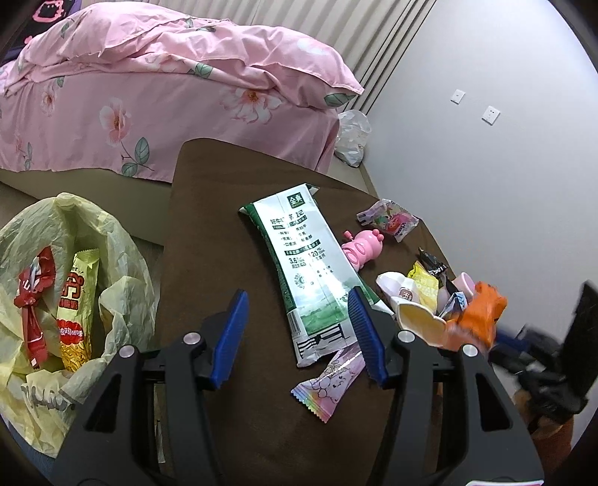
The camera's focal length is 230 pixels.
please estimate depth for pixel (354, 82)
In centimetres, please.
29.6 centimetres
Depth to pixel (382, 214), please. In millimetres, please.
322 millimetres
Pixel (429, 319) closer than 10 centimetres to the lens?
No
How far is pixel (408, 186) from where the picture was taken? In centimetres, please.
123.6 centimetres
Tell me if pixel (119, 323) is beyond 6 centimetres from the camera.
Yes
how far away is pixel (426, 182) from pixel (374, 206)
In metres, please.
1.015 metres
